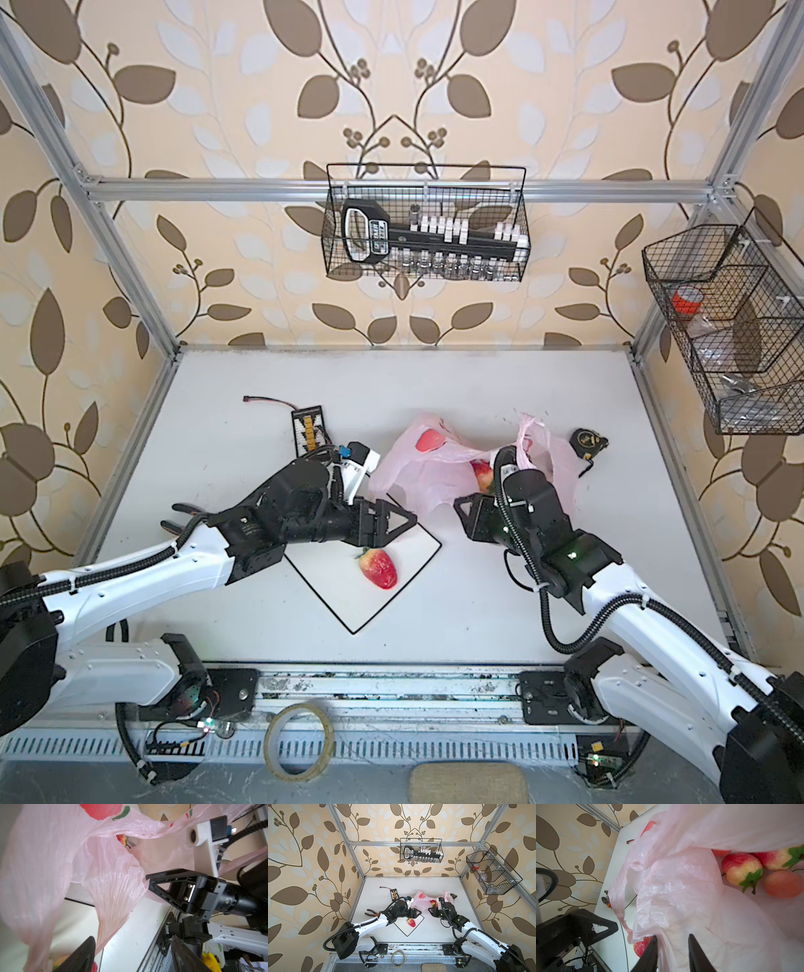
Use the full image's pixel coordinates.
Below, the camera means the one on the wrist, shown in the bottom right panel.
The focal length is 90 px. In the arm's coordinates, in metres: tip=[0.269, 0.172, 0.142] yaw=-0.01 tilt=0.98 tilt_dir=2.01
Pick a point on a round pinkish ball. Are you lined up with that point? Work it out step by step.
Round pinkish ball: at (782, 885)
Going straight down, the gripper lands at: (706, 931)
Gap right in the image ≈ 0.128 m
Gap up in the image ≈ 0.064 m
Image right, in the arm's axes = (cos(yaw), sin(yaw)) = (cos(-0.01), sin(-0.01)) = (1.000, -0.010)
Image up, in the arm's axes = (-sin(yaw), cos(yaw)) = (0.010, 1.000)
Move = gap right × image right + gap up × image up = 0.128 × (1.000, -0.010) + 0.064 × (0.010, 1.000) = (0.129, 0.063) m
New position = tip + move = (0.269, 0.172) + (0.129, 0.063) = (0.398, 0.235) m
Length of the move = √(0.129² + 0.063²) = 0.144 m
Lined up (within 0.02 m)? 0.144 ≥ 0.02, so no
